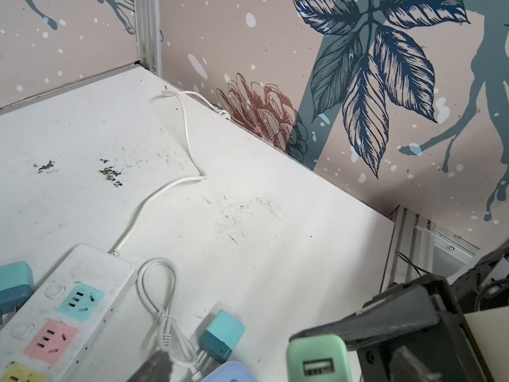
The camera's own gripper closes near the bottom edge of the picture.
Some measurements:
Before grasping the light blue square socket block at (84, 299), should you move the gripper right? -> no
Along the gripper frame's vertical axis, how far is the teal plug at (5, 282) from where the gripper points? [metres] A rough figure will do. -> down 0.12 m
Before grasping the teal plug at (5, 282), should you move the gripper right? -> no
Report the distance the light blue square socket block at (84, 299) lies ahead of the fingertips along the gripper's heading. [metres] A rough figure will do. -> 0.17 m
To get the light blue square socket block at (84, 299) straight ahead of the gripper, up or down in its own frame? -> down
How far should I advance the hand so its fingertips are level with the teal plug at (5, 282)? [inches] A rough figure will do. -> 7 in
